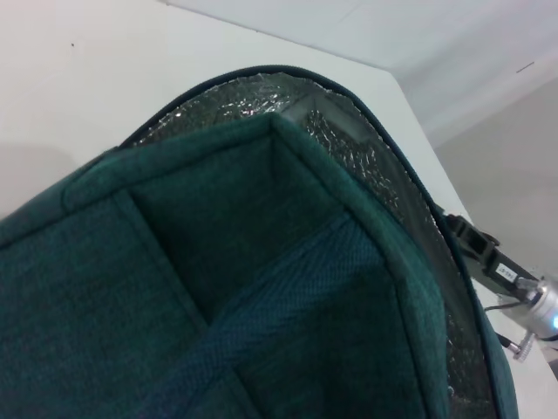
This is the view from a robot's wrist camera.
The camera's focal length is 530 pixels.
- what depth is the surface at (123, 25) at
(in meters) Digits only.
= 0.422
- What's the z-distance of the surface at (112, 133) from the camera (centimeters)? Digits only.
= 36.1
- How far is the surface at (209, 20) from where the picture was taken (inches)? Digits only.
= 20.6
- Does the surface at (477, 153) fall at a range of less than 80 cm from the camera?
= no
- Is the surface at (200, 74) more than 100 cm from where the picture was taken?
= no
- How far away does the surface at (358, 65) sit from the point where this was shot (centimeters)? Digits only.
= 79.3
